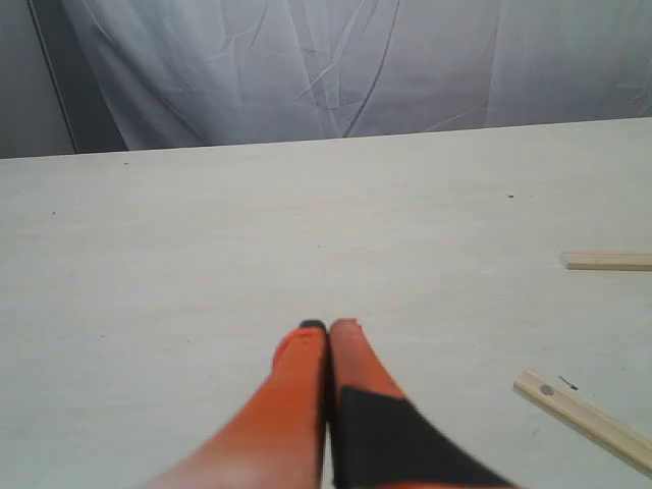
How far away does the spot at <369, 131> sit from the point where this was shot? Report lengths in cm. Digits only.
83.6
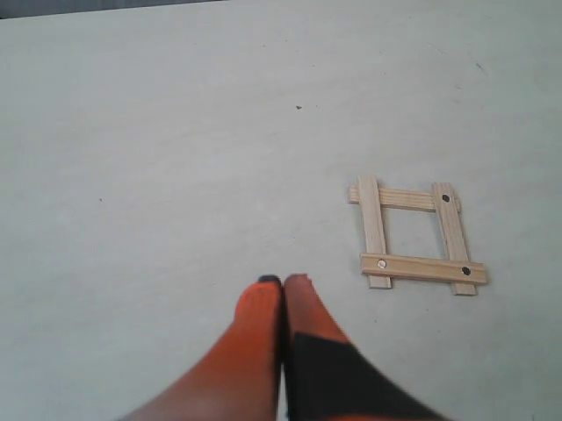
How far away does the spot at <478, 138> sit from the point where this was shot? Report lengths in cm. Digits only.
51.7
